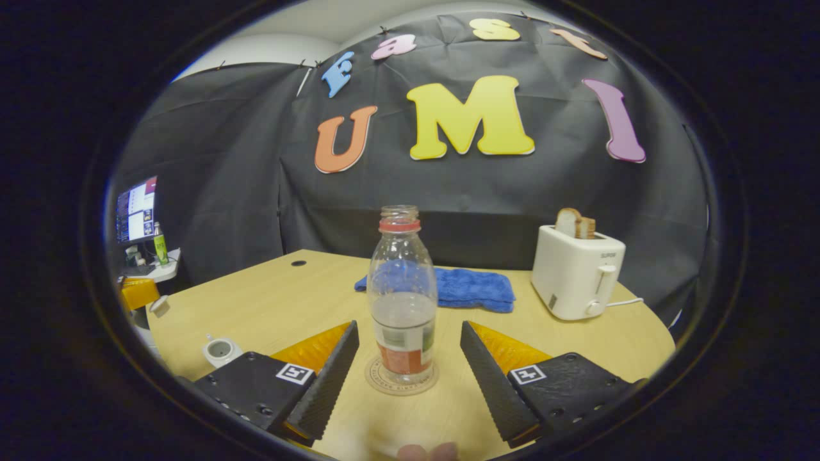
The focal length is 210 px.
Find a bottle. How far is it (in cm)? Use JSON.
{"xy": [402, 293], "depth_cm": 14.9}
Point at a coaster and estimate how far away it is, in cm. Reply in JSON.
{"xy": [377, 378], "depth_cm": 20.0}
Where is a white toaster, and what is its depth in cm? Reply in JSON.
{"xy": [576, 267], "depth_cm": 25.1}
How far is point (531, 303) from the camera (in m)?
0.37
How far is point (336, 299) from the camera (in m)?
0.43
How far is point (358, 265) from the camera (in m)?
0.68
